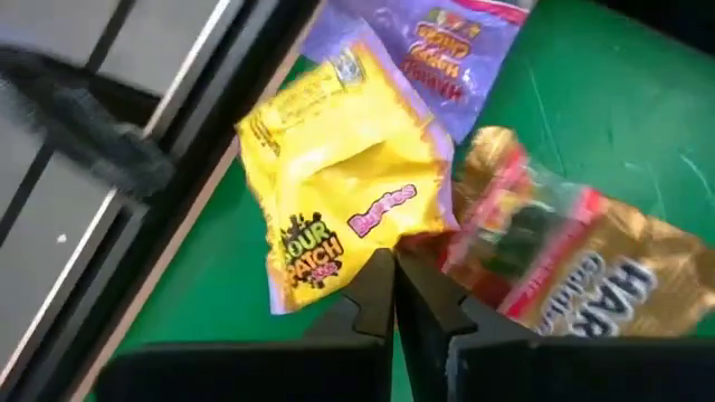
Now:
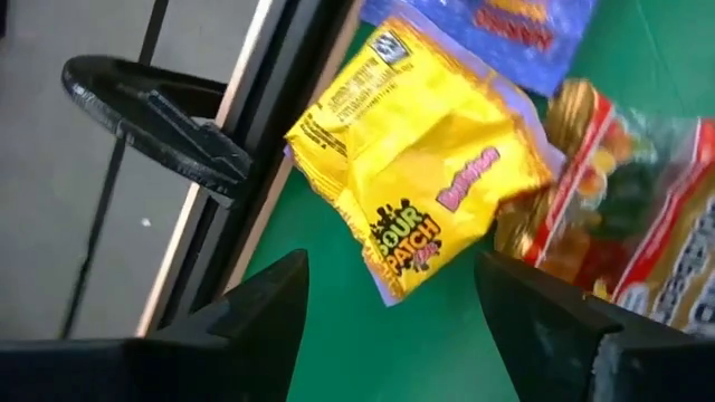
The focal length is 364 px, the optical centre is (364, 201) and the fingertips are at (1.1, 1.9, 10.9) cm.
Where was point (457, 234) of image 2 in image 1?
[357, 260]
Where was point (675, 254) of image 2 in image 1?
[549, 297]
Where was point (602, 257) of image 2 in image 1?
[490, 289]
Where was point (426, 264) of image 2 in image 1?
[322, 282]
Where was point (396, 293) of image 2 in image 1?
[286, 303]
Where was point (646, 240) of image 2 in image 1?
[529, 280]
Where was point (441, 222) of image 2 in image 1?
[346, 245]
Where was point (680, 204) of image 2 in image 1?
[560, 254]
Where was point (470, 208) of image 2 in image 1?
[377, 237]
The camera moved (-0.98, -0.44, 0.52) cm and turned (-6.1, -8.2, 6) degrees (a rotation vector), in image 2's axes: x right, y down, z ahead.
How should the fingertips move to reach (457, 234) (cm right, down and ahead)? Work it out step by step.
In image 1: (357, 260)
Lens distortion: small
Without the rotation = (357, 260) rotated by (6.1, 8.2, -6) degrees = (413, 219)
Parallax in x = 413 - 457 = -44 px
Pixels from centre = 413 - 364 = 49 px
Depth = (focal length * move right - pixels from centre * move ahead) / parallax = (364 * (-0.98) - 49 * 0.52) / (-44) = (-356.72 - 25.48) / (-44) = -382.2 / (-44) = 8.7 cm
Right of the camera = (x - centre x) * depth / focal length = (457 - 364) * 8.7 / 364 = 2.2 cm
Down from the camera = (y - centre y) * depth / focal length = (234 - 201) * 8.7 / 364 = 0.8 cm
Offset = (right, down, depth) - fingertips = (2.2, 0.8, 8.7) - (1.1, 1.9, 10.9) = (1.1, -1.1, -2.2) cm
Would the fingertips close on that exact spot? maybe
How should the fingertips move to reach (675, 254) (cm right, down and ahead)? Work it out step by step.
In image 1: (549, 297)
Lens distortion: small
Without the rotation = (549, 297) rotated by (6.1, 8.2, -6) degrees = (623, 239)
Parallax in x = 623 - 675 = -52 px
Pixels from centre = 623 - 364 = 259 px
Depth = (focal length * move right - pixels from centre * move ahead) / parallax = (364 * (-0.98) - 259 * 0.52) / (-52) = (-356.72 - 134.68) / (-52) = -491.4 / (-52) = 9.4 cm
Right of the camera = (x - centre x) * depth / focal length = (675 - 364) * 9.4 / 364 = 8.0 cm
Down from the camera = (y - centre y) * depth / focal length = (254 - 201) * 9.4 / 364 = 1.4 cm
Offset = (right, down, depth) - fingertips = (8.0, 1.4, 9.4) - (1.1, 1.9, 10.9) = (6.9, -0.5, -1.5) cm
Would the fingertips close on that exact spot? no
